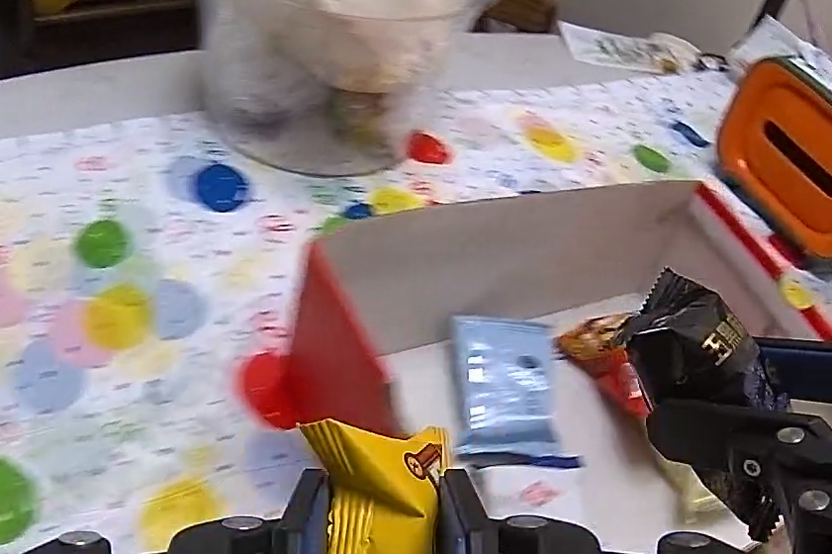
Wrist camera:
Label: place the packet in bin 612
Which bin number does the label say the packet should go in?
The label says the packet should go in bin 612.
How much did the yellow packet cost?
I can't tell its price from the photo.
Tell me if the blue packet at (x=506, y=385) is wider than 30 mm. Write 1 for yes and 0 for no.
1
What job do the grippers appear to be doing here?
sorting or packing wrapped packets
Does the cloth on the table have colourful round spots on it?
Yes, it is covered in colourful round spots.
